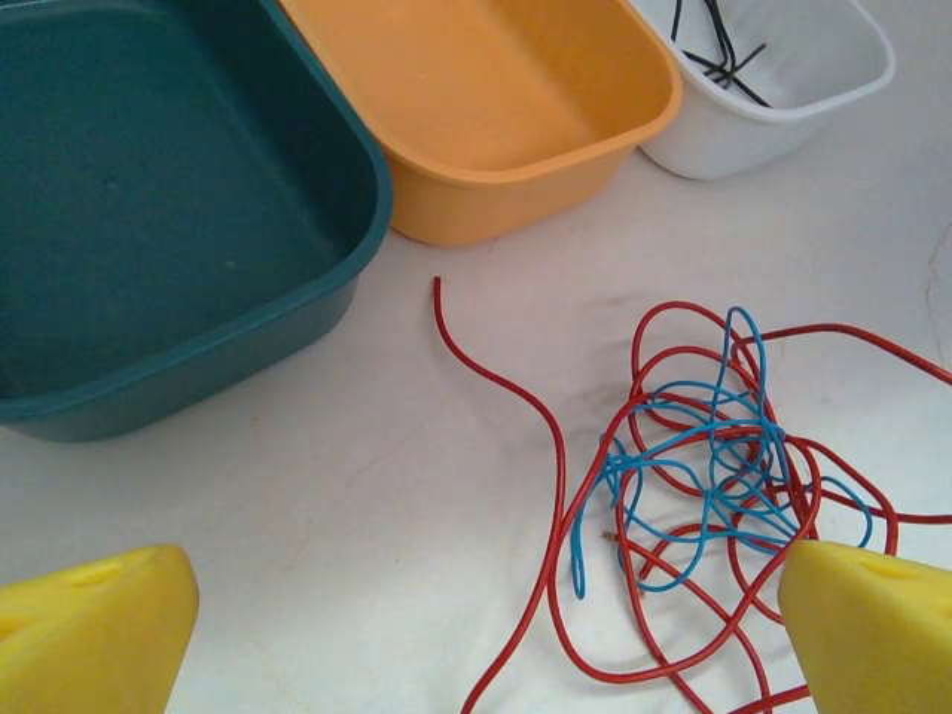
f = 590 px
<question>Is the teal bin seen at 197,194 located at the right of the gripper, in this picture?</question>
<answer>No</answer>
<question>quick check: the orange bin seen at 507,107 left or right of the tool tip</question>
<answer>Right</answer>
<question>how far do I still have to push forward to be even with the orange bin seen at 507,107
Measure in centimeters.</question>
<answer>28.6 centimeters</answer>
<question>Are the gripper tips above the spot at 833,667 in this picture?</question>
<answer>Yes</answer>
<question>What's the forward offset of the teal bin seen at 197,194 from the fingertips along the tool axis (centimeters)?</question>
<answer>19.4 centimeters</answer>
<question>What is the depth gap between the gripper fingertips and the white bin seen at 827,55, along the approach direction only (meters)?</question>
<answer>0.342 meters</answer>
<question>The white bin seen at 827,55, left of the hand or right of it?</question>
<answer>Right</answer>
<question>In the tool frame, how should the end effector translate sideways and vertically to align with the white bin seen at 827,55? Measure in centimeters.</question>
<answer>Right 21.7 centimeters, up 8.5 centimeters</answer>
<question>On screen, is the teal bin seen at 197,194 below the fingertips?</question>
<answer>No</answer>
